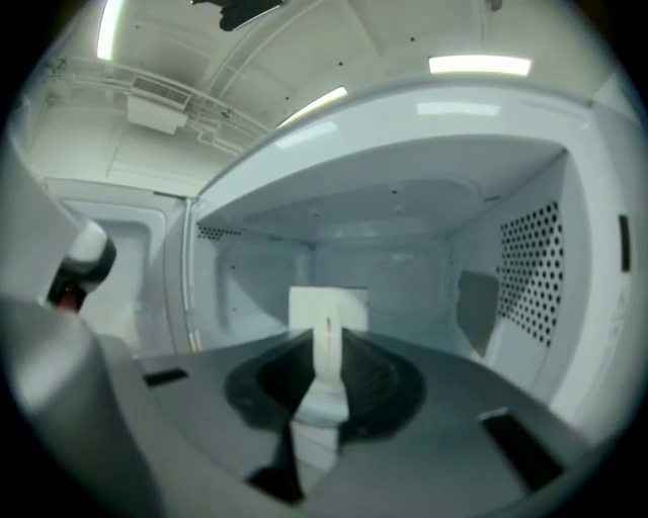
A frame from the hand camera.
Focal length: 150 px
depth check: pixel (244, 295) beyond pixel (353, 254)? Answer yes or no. No
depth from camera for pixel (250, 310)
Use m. 0.224
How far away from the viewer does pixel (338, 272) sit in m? 0.338
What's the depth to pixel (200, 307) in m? 0.148
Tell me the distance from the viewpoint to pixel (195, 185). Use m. 2.078
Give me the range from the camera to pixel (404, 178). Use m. 0.062
